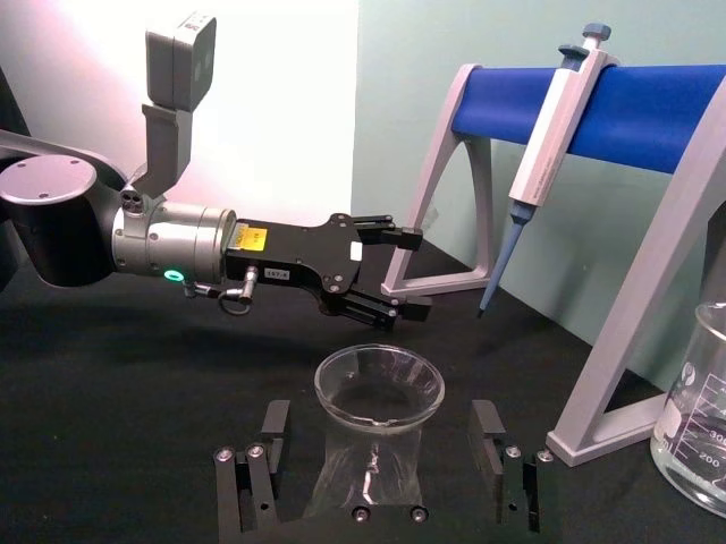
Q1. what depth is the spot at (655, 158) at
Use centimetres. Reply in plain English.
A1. It's roughly 29.2 centimeters from the lens.

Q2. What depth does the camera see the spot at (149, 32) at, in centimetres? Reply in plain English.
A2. Estimated at 21.2 centimeters.

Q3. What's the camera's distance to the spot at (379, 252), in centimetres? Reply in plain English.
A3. It's roughly 71.9 centimeters from the lens.

